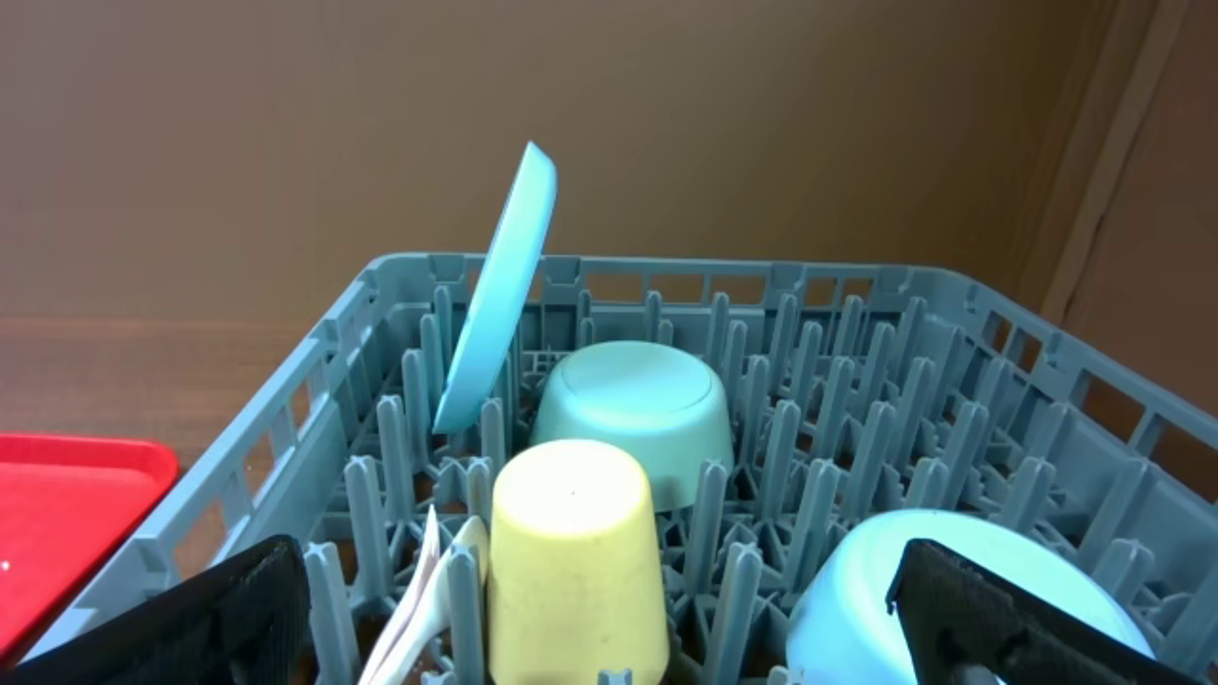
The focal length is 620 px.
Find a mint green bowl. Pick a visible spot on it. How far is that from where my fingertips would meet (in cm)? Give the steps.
Where the fingertips would meet: pixel (601, 567), depth ≈ 9.5 cm
Mint green bowl: pixel (632, 411), depth ≈ 31.0 cm
Forward = object depth - fingertip depth = 31.0 - 9.5 = 21.5 cm
Right of the fingertips ≈ 1.5 cm
Down from the fingertips ≈ 0.1 cm
Distance = √(forward² + right² + down²) = √(21.5² + 1.5² + 0.1²) = 21.6 cm
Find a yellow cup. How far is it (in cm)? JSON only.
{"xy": [569, 524], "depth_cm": 20.7}
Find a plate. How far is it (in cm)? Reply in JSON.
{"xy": [499, 286], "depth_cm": 29.4}
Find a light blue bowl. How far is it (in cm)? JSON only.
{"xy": [851, 606], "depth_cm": 21.3}
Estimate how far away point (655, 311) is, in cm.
49.2
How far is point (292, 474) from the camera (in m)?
0.31
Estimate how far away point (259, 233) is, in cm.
57.7
